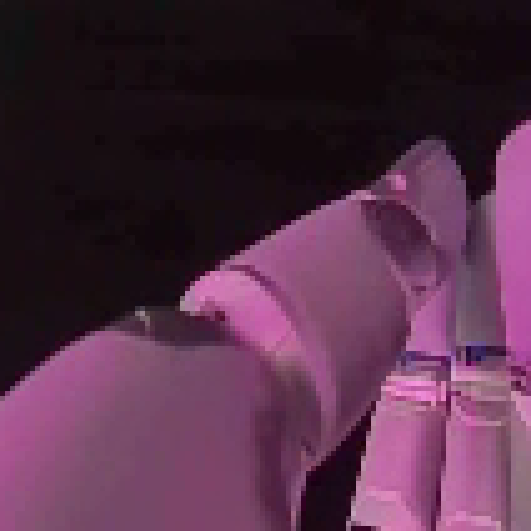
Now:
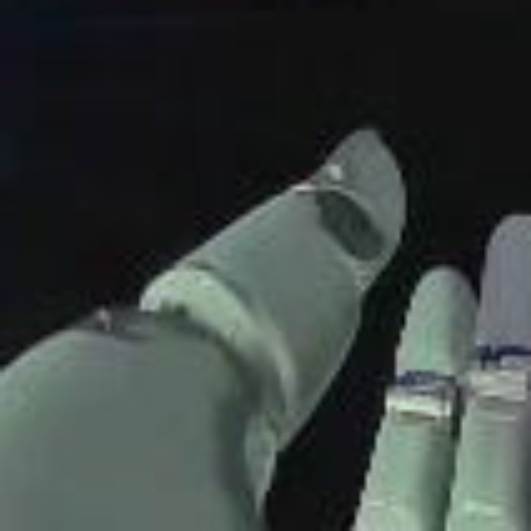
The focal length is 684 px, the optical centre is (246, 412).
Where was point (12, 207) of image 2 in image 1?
[2, 270]
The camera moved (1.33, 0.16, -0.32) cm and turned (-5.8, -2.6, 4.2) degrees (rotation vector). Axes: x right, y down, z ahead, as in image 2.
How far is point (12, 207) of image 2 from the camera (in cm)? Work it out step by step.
Match in image 1: (2, 270)
Lens distortion: too large to triangulate
Depth: about 84.2 cm
